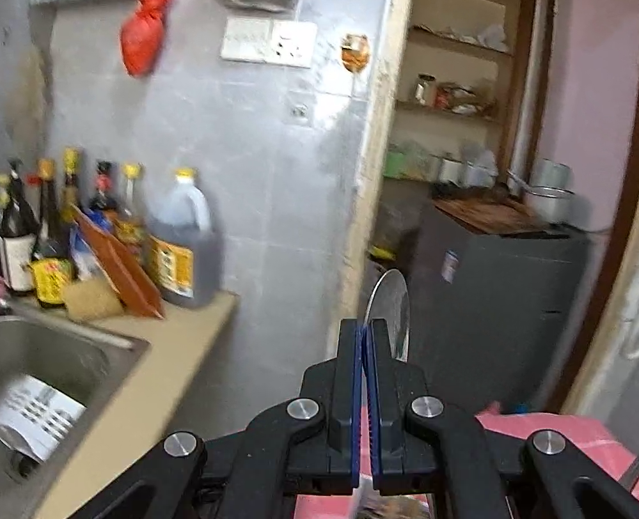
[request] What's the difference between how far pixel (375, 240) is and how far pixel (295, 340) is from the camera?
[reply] around 1215 mm
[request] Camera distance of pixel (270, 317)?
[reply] around 825 mm
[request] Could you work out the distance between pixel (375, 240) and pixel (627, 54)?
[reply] around 1502 mm
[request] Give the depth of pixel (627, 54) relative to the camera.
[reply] around 903 mm
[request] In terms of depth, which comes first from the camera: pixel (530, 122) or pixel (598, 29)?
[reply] pixel (598, 29)
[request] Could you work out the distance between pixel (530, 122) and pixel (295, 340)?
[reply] around 1633 mm
